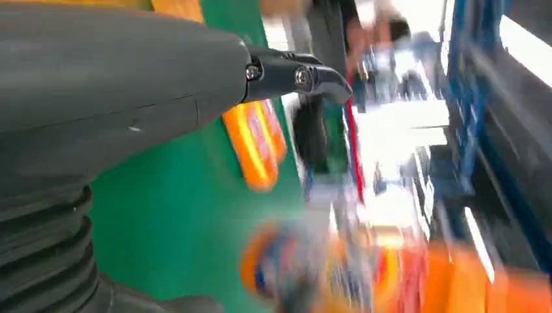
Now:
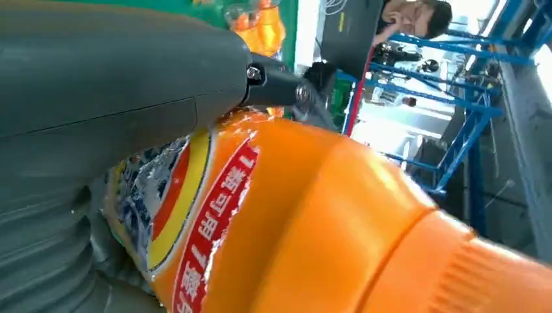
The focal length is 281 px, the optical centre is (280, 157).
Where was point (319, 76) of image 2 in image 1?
[311, 110]
